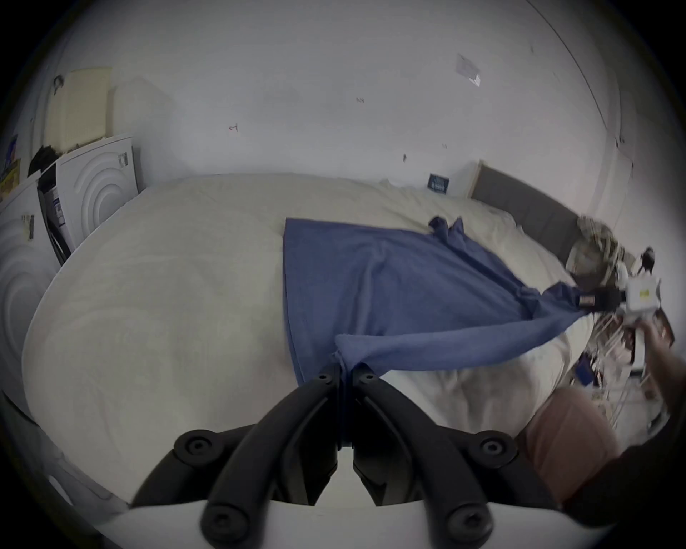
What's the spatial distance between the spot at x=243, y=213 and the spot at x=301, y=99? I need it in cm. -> Approximately 78.0cm.
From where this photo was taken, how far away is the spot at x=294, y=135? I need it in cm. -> Roughly 88.7cm from the viewpoint.
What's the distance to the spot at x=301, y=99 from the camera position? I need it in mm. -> That's 768mm.
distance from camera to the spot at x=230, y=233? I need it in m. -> The depth is 0.402m.
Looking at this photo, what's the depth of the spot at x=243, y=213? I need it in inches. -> Its depth is about 19.1in.
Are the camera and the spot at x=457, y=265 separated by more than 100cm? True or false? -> False.
